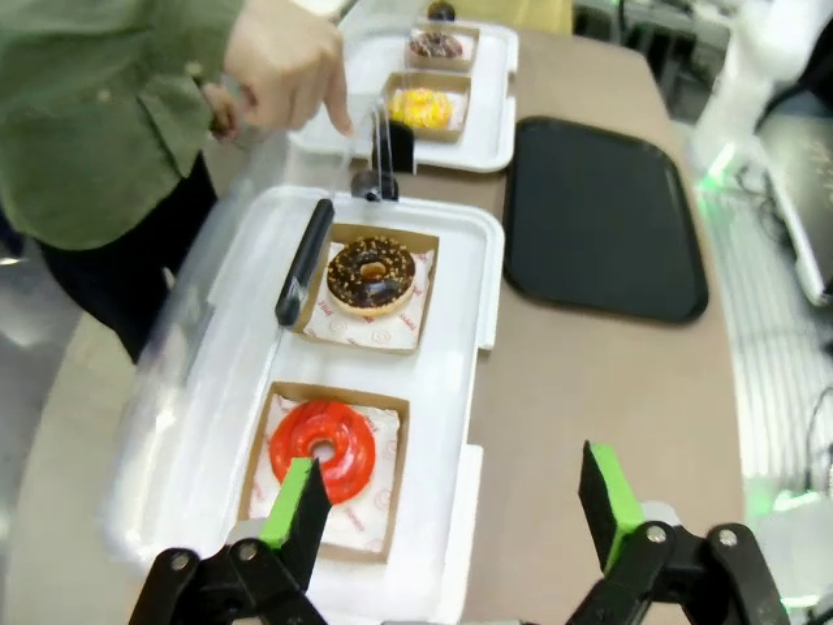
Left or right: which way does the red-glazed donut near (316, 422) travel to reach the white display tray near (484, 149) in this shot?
right
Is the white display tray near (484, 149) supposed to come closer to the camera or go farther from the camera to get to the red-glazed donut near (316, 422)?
closer
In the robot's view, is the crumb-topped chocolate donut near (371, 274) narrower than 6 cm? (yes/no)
no
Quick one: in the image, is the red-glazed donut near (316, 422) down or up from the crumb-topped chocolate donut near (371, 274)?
down
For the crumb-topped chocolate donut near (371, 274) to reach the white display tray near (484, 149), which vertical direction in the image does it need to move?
up
